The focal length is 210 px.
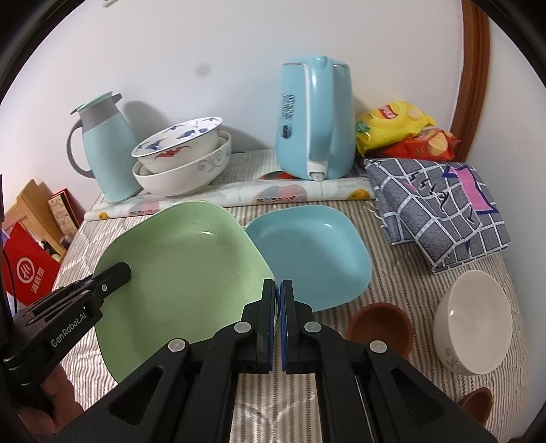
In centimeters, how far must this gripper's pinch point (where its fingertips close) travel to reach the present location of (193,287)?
6.9

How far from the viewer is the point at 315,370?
6.3cm

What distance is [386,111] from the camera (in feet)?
1.092

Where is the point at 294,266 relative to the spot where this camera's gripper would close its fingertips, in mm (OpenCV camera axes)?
(19, 4, 121)

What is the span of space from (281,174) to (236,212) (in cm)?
11.9

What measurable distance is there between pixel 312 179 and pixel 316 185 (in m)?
0.025

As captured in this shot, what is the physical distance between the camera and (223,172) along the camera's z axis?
402 millimetres

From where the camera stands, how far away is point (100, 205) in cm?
36.8

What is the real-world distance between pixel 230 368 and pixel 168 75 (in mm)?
500

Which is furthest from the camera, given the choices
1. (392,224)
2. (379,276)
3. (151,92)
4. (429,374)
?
(151,92)

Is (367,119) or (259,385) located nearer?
(259,385)

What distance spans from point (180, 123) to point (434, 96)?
62.3 centimetres

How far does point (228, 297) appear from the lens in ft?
0.470

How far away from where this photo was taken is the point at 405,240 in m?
0.253

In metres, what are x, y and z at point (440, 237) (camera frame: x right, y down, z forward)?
(0.190, 0.006, 0.191)

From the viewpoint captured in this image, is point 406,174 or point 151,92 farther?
point 151,92

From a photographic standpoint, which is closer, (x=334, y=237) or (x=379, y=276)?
(x=379, y=276)

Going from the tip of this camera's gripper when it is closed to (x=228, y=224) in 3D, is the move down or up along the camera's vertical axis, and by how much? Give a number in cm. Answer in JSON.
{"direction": "up", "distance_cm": 4.2}

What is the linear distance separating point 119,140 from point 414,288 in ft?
1.844

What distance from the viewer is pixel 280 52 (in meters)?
0.298

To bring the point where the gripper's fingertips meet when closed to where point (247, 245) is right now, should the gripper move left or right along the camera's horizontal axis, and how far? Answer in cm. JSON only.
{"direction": "left", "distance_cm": 2.2}

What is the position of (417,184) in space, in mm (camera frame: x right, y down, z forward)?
(213, -73, 263)

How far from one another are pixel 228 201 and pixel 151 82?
1.128 ft

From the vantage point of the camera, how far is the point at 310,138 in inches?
9.55

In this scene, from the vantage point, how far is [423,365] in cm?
15.5

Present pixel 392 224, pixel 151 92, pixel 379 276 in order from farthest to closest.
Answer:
pixel 151 92, pixel 392 224, pixel 379 276

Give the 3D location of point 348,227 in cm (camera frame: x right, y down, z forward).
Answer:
(9.0, -0.7, 25.7)
